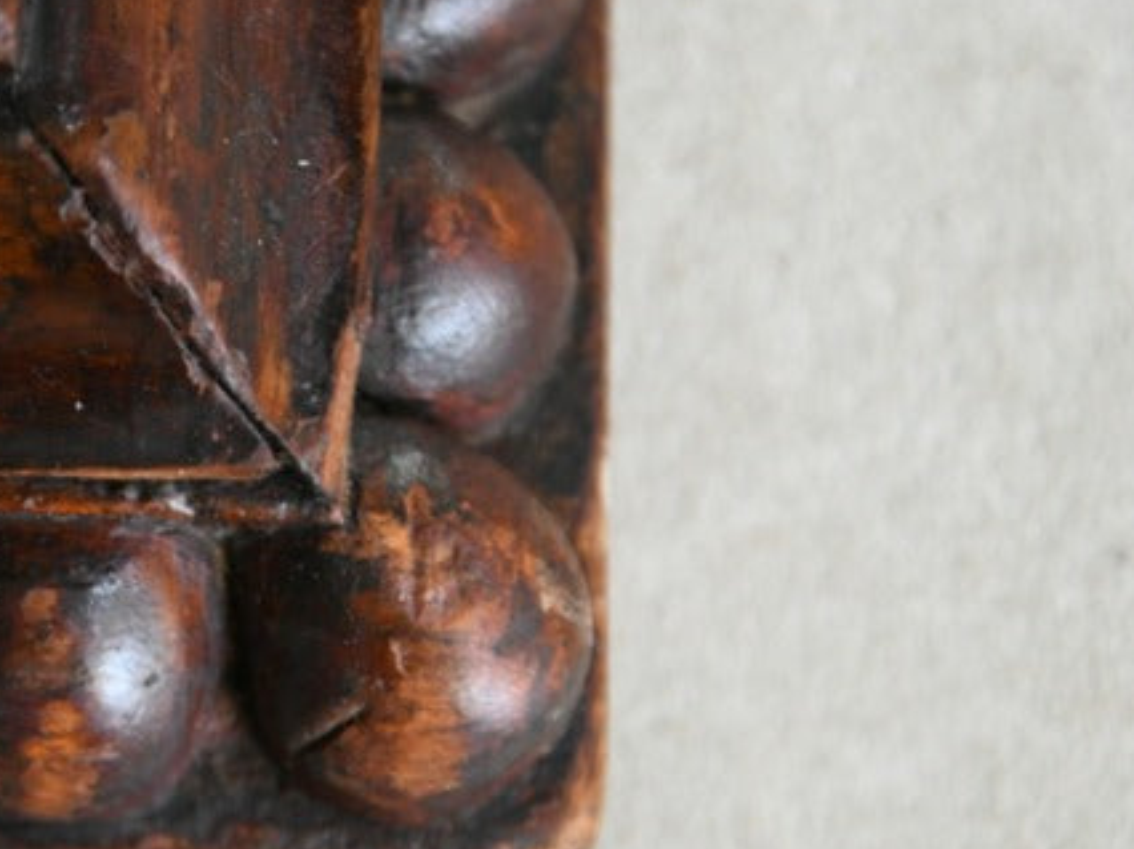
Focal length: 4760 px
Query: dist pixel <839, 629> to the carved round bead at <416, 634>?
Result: About 2.9 in.
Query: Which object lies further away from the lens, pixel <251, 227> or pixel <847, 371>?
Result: Pixel <847, 371>.
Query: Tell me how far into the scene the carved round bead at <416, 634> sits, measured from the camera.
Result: About 13.4 in.
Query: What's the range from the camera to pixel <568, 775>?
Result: About 14.2 in.
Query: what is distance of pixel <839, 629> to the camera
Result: About 15.9 in.
